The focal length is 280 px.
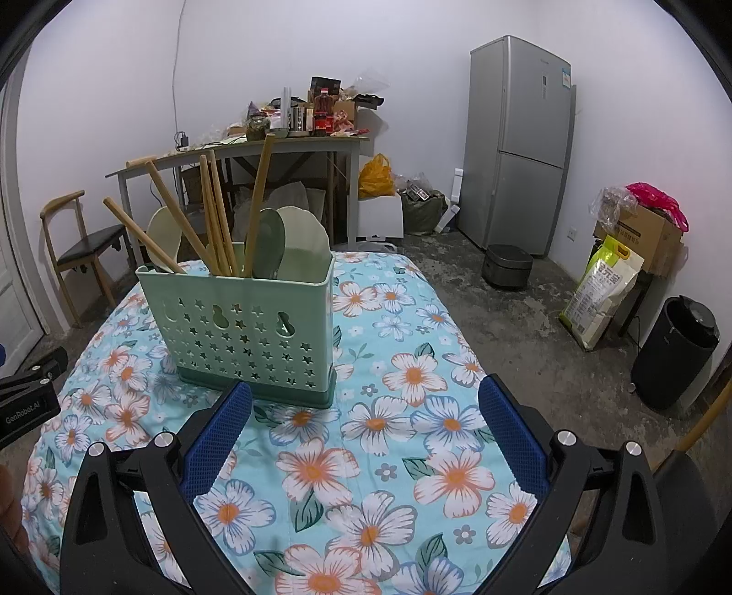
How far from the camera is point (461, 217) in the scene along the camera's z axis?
2.12m

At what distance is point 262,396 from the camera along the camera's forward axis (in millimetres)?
260

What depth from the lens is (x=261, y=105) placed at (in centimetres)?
151.2

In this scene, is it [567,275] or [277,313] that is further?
[567,275]

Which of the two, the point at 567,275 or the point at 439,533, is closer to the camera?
the point at 439,533

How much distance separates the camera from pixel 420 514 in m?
0.17

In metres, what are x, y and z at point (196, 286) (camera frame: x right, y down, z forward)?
(-0.131, -0.013, 0.195)

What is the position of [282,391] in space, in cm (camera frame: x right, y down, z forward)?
(-7.8, 8.6, 25.8)

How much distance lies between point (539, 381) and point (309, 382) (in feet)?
3.29

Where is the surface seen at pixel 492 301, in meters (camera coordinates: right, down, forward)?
(0.669, -0.004, 1.350)

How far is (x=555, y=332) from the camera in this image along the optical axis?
3.727 ft

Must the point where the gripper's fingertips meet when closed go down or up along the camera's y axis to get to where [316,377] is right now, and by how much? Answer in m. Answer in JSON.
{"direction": "down", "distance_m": 0.031}

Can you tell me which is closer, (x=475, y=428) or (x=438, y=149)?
(x=475, y=428)

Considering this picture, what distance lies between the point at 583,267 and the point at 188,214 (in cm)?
247.7

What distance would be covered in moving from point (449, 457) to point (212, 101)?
266.4cm

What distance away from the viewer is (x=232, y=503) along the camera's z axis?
0.537ft

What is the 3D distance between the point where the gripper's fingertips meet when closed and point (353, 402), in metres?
0.15

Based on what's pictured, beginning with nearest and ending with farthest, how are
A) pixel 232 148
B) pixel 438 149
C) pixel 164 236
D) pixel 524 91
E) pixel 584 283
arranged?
pixel 164 236 < pixel 232 148 < pixel 584 283 < pixel 524 91 < pixel 438 149

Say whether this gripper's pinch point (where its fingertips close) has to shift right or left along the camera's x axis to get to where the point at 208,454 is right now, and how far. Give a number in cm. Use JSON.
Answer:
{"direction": "left", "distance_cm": 4.6}

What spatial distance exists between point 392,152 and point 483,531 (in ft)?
7.53

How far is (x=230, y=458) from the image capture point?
19.6 centimetres

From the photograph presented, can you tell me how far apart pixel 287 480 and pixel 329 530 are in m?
0.06

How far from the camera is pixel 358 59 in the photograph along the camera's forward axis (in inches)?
61.47

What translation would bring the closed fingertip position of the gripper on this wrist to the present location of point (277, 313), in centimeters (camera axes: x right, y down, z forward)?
(-6.4, -2.8, 7.5)

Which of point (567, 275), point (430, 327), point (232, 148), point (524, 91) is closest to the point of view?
point (430, 327)

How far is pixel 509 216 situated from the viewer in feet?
5.59

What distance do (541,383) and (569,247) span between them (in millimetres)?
1384
